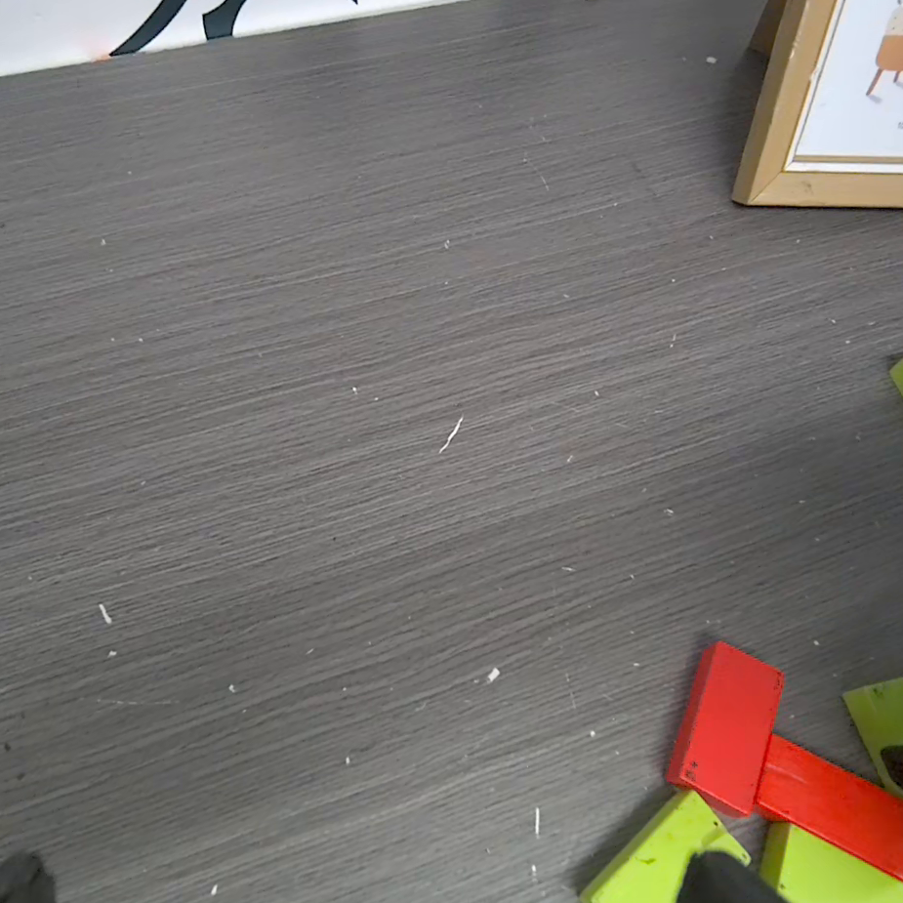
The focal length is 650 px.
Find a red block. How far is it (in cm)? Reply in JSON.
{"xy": [810, 794], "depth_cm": 26.0}
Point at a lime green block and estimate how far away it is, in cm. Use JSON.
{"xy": [628, 895], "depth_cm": 24.3}
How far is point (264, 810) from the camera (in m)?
0.265
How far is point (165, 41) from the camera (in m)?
0.480
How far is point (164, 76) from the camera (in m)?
0.458
